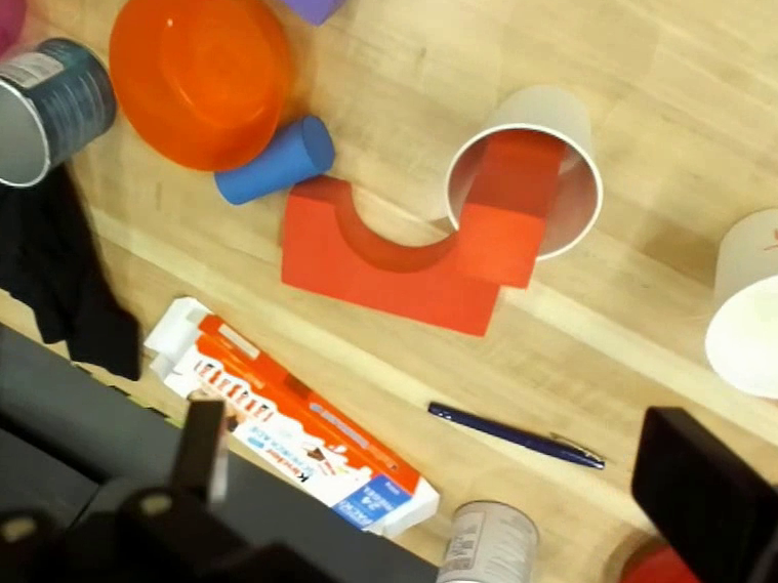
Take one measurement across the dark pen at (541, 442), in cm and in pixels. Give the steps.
True span: about 14.2 cm
Edge pixels: (428, 405), (605, 464)
Span in the image = sqrt((605 - 428)^2 + (464 - 405)^2) = 187 px
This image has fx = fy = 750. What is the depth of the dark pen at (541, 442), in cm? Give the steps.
Depth = focal length * true span / span in the image = 750 * 14.2 / 187 = 57.0 cm
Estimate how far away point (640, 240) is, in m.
0.474
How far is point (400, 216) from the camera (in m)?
0.525
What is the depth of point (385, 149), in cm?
49.9
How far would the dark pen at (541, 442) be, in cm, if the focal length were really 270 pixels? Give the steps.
Depth = focal length * true span / span in the image = 270 * 14.2 / 187 = 20.5 cm
